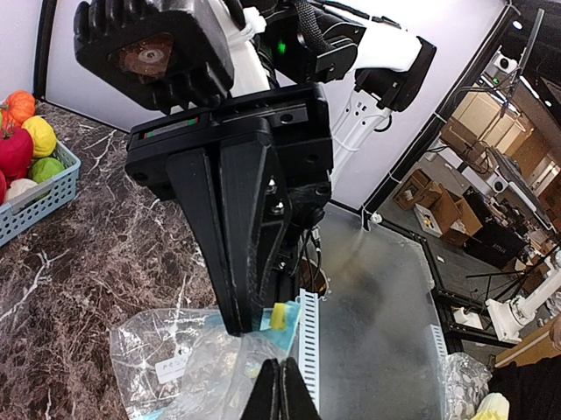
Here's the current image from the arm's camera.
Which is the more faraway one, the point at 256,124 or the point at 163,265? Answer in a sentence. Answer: Of the two, the point at 256,124 and the point at 163,265, the farther is the point at 163,265.
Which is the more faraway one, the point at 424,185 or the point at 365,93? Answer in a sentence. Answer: Of the two, the point at 424,185 and the point at 365,93, the farther is the point at 424,185.
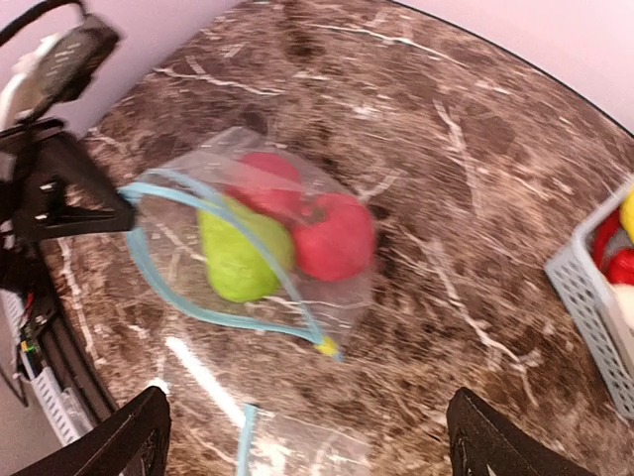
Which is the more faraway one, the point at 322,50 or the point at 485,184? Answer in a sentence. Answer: Of the two, the point at 322,50 and the point at 485,184, the farther is the point at 322,50.
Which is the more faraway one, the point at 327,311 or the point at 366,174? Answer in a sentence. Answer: Of the two, the point at 327,311 and the point at 366,174, the farther is the point at 366,174.
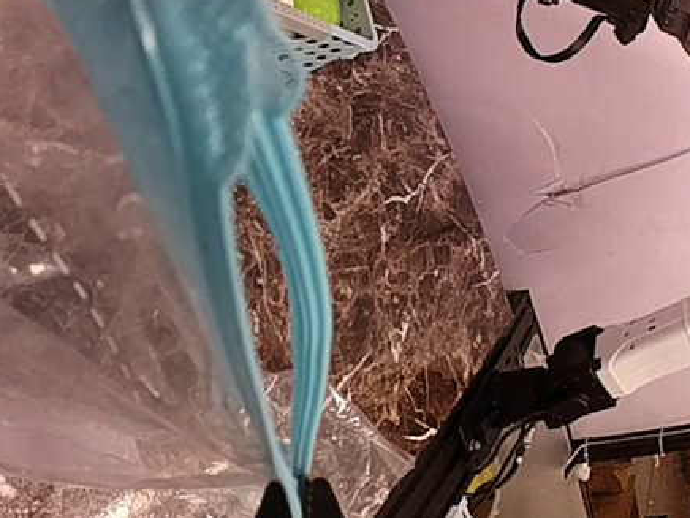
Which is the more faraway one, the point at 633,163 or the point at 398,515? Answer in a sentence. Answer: Of the two, the point at 633,163 and the point at 398,515, the farther is the point at 633,163.
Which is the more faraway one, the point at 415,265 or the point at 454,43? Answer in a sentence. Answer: Of the two, the point at 415,265 and the point at 454,43, the farther is the point at 454,43.
